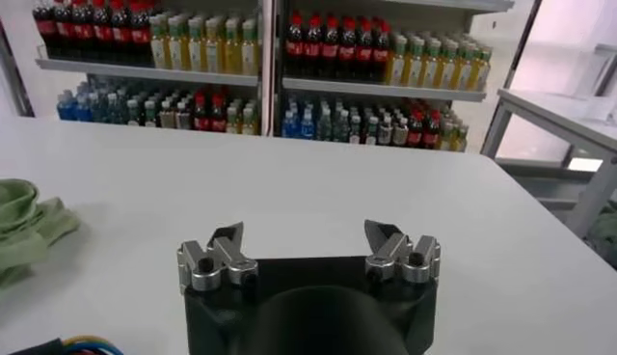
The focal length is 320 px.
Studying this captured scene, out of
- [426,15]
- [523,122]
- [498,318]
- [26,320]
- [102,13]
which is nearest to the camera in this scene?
[26,320]

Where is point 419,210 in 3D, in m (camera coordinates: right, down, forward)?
(0.145, 0.040, 0.430)

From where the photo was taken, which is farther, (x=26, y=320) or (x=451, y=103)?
(x=451, y=103)

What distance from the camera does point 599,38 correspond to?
1832mm

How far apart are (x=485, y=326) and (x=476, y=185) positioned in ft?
0.93

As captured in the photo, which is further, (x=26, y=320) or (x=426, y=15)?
(x=426, y=15)

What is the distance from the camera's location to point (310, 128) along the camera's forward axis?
1.42 m

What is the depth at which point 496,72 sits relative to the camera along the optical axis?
54.78 inches

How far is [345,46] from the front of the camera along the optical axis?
4.234 feet

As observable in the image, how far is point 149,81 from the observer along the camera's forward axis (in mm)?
1557

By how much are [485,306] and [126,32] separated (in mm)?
1481

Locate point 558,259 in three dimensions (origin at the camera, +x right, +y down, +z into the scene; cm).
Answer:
(28.8, 9.1, 37.0)

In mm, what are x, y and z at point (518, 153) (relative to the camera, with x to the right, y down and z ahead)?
(1439, -192, 2216)

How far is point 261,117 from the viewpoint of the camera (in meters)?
1.36

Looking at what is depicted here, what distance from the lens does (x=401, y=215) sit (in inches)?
16.42

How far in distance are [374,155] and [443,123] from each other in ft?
3.31

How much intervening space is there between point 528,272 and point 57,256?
19.03 inches

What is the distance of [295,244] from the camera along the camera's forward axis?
0.35 metres

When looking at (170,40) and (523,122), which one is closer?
(170,40)

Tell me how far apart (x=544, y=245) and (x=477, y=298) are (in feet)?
0.51

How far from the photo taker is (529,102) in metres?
1.05

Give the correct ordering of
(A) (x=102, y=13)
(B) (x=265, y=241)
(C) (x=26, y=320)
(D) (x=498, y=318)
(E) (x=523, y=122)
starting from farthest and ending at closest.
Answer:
(E) (x=523, y=122) > (A) (x=102, y=13) > (B) (x=265, y=241) > (D) (x=498, y=318) > (C) (x=26, y=320)

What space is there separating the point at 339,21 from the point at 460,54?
532 mm
